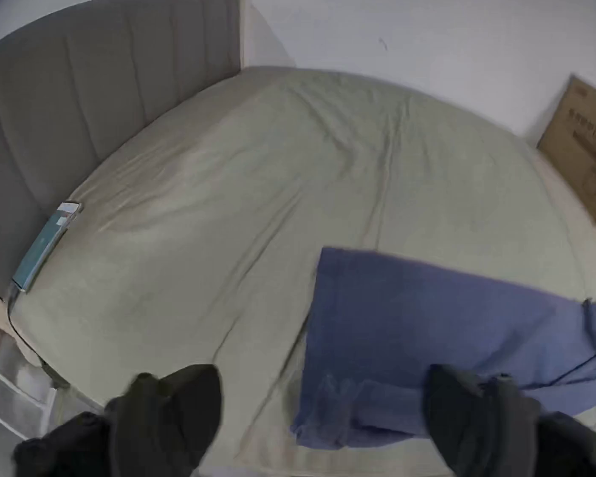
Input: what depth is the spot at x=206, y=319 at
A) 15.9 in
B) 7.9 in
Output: B) 7.9 in
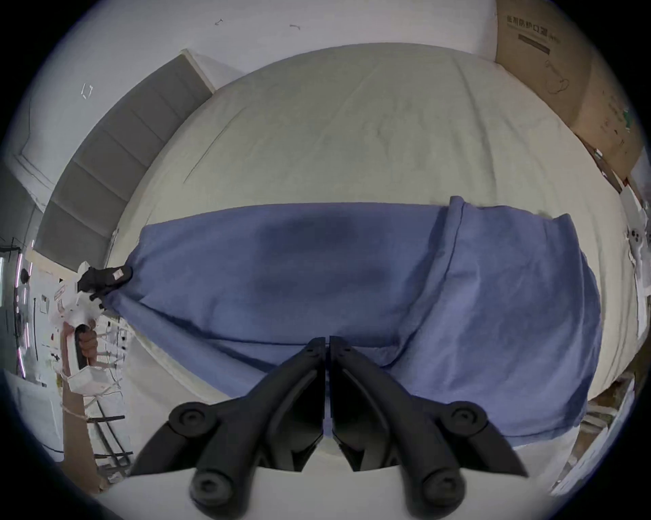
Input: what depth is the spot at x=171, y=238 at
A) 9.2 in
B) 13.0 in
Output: A) 9.2 in
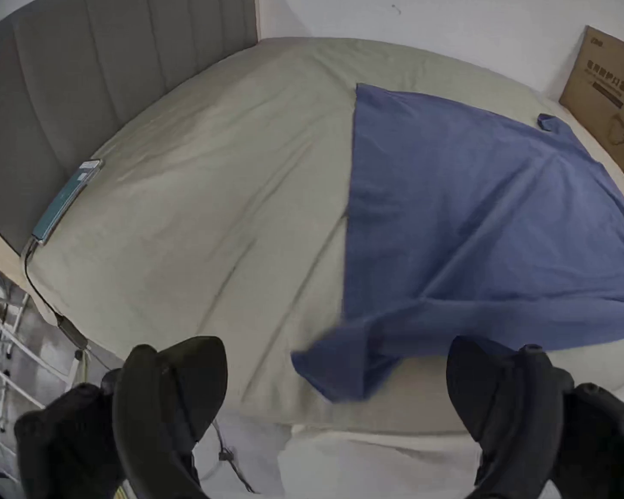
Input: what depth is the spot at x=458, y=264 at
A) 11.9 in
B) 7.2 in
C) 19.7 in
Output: B) 7.2 in
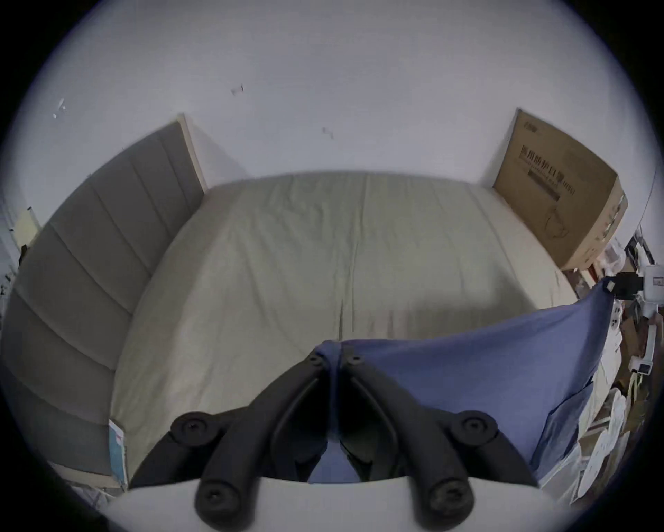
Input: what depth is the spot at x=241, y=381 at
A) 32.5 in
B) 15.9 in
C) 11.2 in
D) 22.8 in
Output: C) 11.2 in
